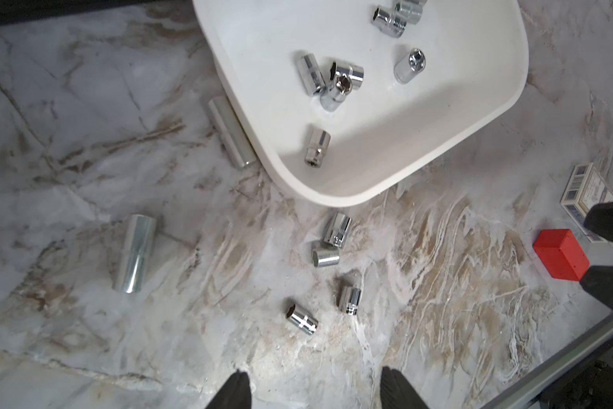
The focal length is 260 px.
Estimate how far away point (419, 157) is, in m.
0.187
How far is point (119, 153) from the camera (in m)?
0.178
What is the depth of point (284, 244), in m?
0.217
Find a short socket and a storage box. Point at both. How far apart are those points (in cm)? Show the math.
Short socket: at (411, 65), depth ≈ 23.4 cm
Storage box: at (589, 191), depth ≈ 33.6 cm
Gap in the image plane ≈ 27.7 cm
Depth gap = 33.6 - 23.4 = 10.2 cm
Straight-line distance = sqrt(gap in the image plane^2 + depth gap^2) = sqrt(27.7^2 + 10.2^2) = 29.5 cm
